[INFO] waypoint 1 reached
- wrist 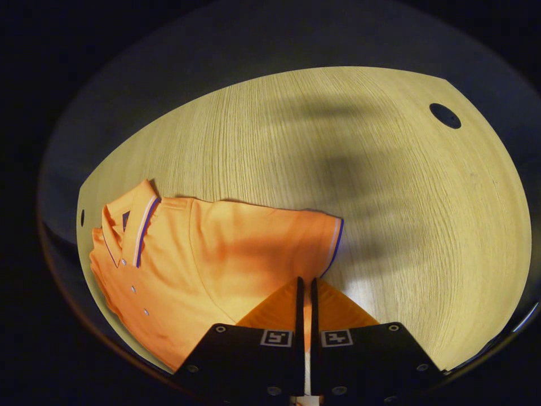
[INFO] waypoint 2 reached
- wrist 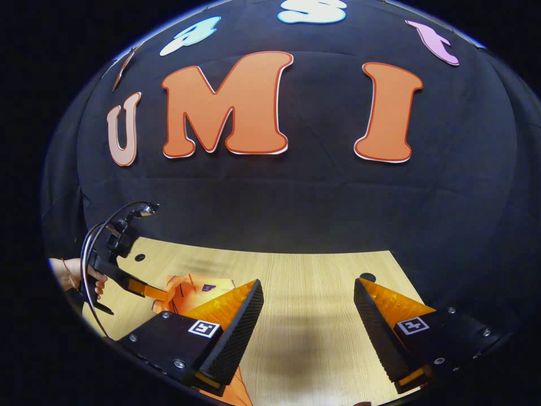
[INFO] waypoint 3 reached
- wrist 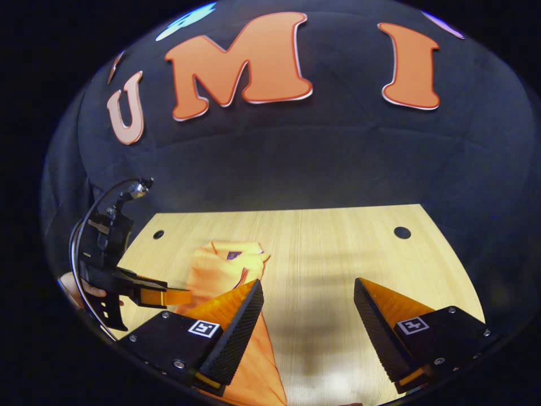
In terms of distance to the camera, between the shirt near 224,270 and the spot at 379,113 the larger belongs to the shirt near 224,270.
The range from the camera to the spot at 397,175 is 40.4 centimeters.
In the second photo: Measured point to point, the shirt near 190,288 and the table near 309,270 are 37.8 centimeters apart.
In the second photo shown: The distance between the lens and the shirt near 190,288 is 44.3 centimeters.
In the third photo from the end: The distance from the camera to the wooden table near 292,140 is 17.0 centimeters.
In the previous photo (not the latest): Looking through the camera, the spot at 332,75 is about 28.0 centimeters away.
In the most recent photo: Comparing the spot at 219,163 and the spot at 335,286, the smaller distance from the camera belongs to the spot at 335,286.
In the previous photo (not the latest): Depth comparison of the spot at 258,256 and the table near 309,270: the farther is the spot at 258,256.
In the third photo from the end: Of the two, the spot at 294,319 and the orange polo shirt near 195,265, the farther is the orange polo shirt near 195,265.
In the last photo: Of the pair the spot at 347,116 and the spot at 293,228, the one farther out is the spot at 293,228.
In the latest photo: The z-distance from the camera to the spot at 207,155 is 44.9 centimeters.
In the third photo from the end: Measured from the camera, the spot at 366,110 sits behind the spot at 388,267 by 4.0 centimeters.
